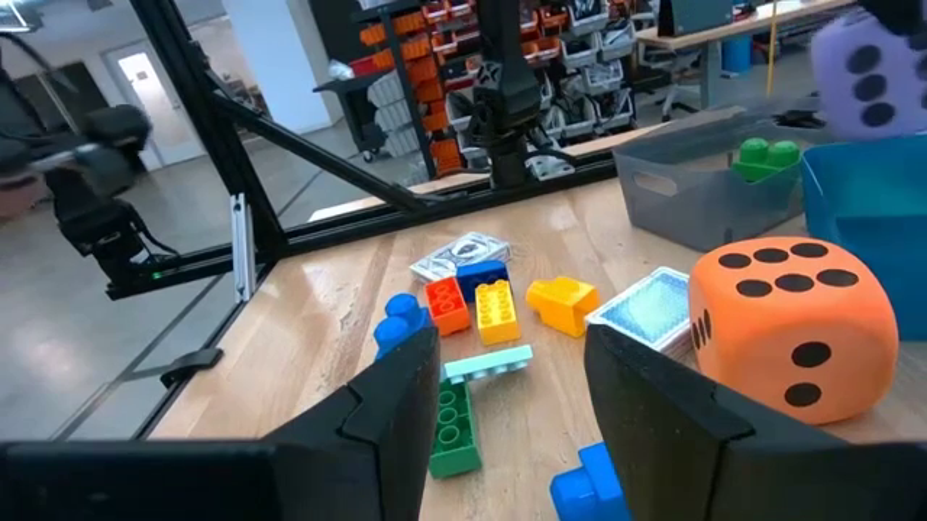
**Plotting raw top-origin pixel (x, y) centers on a standard y-up chart, which point sits nearer the chart's bottom, the big orange spotted die at pixel [790, 308] or the purple spotted die at pixel [871, 62]?
[A] the big orange spotted die [B] the purple spotted die**
B

**Seen from the camera, in which direction would pushing the green brick at pixel [455, 460] sideways first bring it nearer to the purple spotted die at pixel [871, 62]: left or right?
[A] right [B] left**
A

**If you crop this photo a little at a time from the top edge, which of the big orange spotted die at pixel [790, 308] or the purple spotted die at pixel [871, 62] gets cut off first?
[A] the purple spotted die [B] the big orange spotted die**
A

**Suppose a robot labels objects in order along a horizontal pass, and the purple spotted die at pixel [871, 62] gets a later label than the green brick at pixel [455, 460]. Did it start at the left or right?
[A] left [B] right**
A

**After a top-bottom mirror of this image, would the big orange spotted die at pixel [790, 308] sit in the left or right half?
[A] right [B] left**
A

**Which of left or right would make the claim 'the big orange spotted die at pixel [790, 308] isn't on the gripper's ___' the truth, judging by the camera view?
[A] left [B] right**
A

